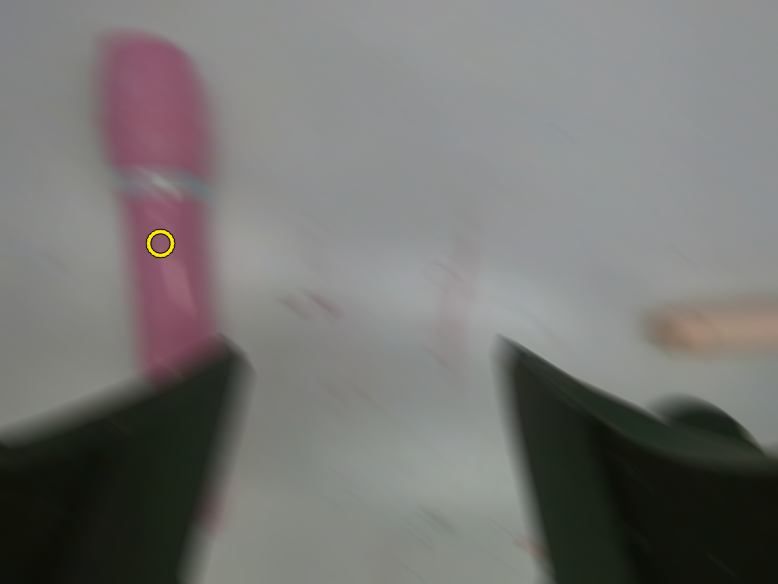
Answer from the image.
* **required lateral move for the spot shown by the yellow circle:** Left.
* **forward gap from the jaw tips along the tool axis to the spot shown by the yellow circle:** 0.078 metres.
